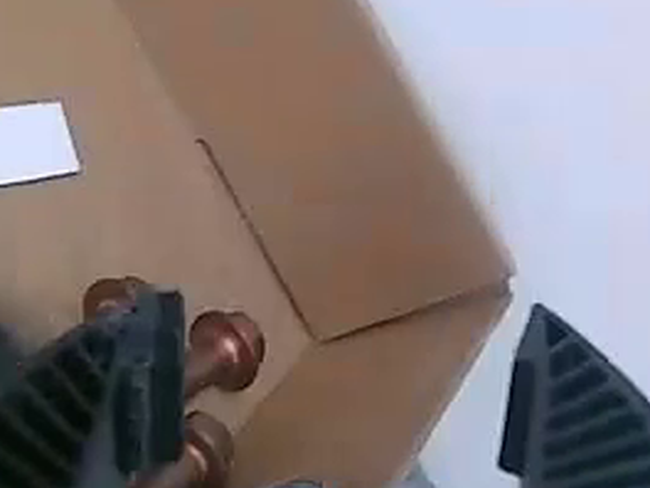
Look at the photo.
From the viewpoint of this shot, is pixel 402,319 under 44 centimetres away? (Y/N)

Y

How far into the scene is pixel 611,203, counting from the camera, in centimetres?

It's about 28.8 centimetres away.

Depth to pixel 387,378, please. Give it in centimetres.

That's 27.2 centimetres.

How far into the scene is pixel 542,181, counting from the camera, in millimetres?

Estimated at 293 millimetres.

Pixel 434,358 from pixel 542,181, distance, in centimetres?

About 5.8 centimetres, straight-line.

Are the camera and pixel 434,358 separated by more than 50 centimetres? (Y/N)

N

